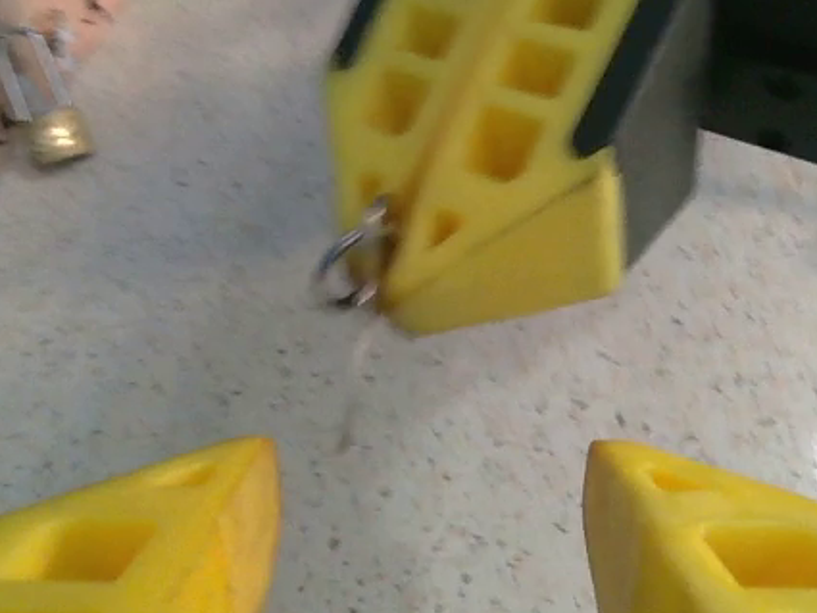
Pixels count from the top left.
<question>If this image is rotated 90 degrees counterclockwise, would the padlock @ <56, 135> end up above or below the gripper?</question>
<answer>below</answer>
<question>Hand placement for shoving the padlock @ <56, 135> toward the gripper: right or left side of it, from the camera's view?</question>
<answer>left</answer>
